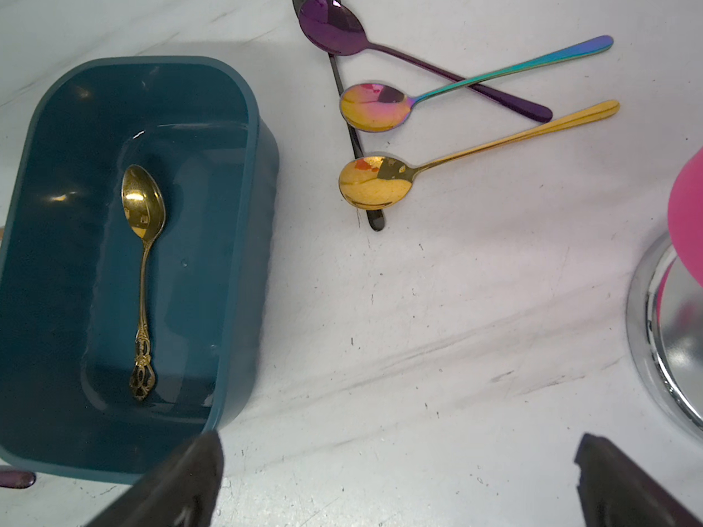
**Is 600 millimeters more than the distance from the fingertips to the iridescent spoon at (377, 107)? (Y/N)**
Y

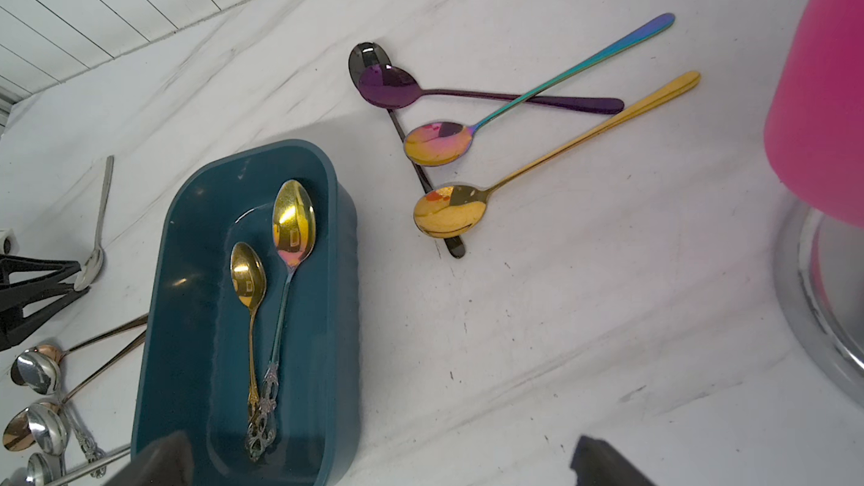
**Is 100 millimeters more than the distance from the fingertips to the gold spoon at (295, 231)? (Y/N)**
N

